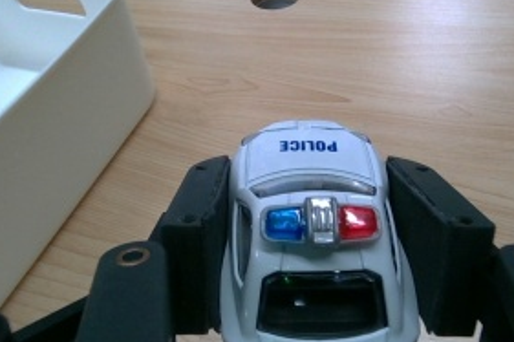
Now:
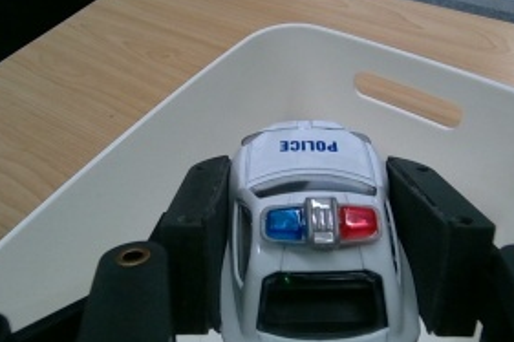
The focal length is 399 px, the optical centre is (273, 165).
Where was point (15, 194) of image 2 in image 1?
out of view
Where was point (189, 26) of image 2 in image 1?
out of view
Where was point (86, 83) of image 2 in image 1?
out of view
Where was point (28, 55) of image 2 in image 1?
out of view
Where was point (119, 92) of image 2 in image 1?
out of view
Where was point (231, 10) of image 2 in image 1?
out of view
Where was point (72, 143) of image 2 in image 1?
out of view
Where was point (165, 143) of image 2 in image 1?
out of view
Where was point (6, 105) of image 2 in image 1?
out of view
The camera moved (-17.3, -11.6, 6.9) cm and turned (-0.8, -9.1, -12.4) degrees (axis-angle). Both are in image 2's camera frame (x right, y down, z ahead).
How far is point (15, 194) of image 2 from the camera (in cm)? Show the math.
Same point in image 1: out of view, so can't triangulate
Estimated depth: about 31.0 cm
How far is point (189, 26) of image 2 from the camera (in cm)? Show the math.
Same point in image 1: out of view, so can't triangulate
Estimated depth: about 43.7 cm
